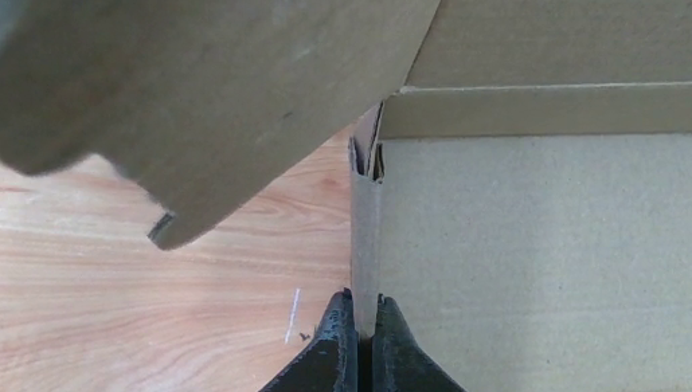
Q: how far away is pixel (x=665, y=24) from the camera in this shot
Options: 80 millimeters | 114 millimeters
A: 114 millimeters
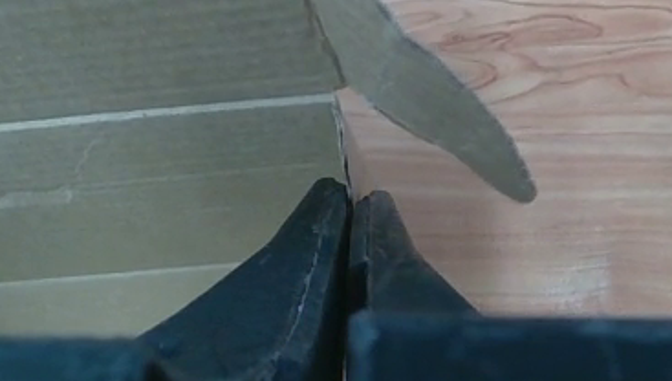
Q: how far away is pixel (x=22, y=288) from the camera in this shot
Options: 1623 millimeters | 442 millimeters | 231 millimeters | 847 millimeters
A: 231 millimeters
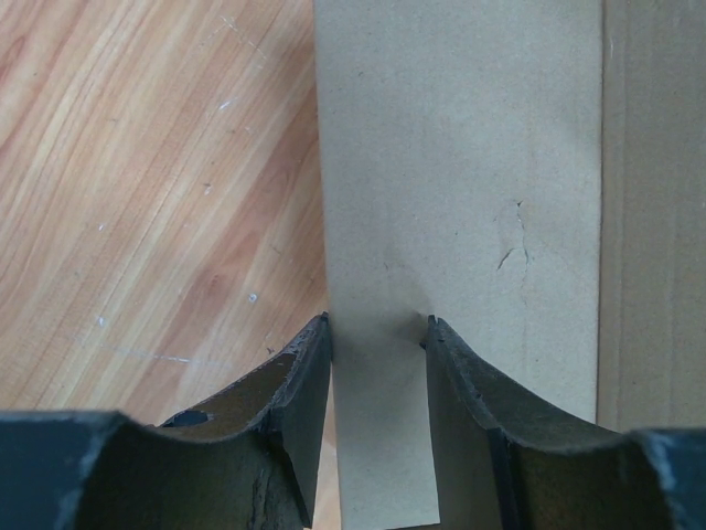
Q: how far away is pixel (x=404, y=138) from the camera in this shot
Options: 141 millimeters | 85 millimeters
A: 141 millimeters
